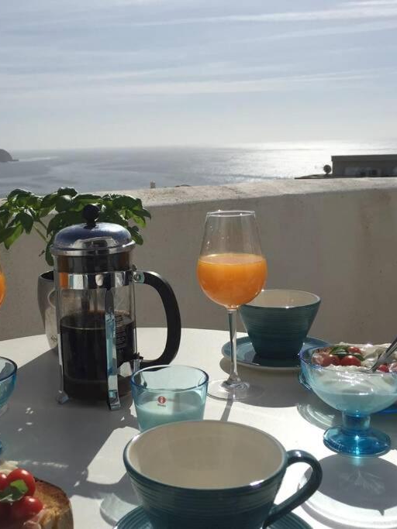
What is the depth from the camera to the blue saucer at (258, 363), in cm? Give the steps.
Edges: (224, 343), (326, 345)
Real size parallel to the image plane: about 20.8 cm
Size in pixels = sqrt((326 - 224)^2 + (345 - 343)^2) = 102 px
Focal length: about 660 px
Depth = focal length * real size / size in pixels = 660 * 20.8 / 102 = 134.6 cm
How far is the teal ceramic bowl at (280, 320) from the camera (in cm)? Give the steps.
Edges: (239, 309), (319, 309)
Real size parallel to the image plane: about 16.1 cm
Size in pixels = 319 - 239 = 80 px
Depth = focal length * real size / size in pixels = 660 * 16.1 / 80 = 132.8 cm
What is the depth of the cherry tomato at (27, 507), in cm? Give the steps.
Edges: (11, 508), (42, 508)
Real size parallel to the image plane: about 3.3 cm
Size in pixels = 42 - 11 = 31 px
Depth = focal length * real size / size in pixels = 660 * 3.3 / 31 = 70.3 cm
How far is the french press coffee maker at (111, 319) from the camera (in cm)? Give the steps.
Edges: (97, 205), (112, 408)
Real size parallel to the image plane: about 36.1 cm
Size in pixels = sqrt((112 - 97)^2 + (408 - 205)^2) = 204 px
Depth = focal length * real size / size in pixels = 660 * 36.1 / 204 = 116.8 cm
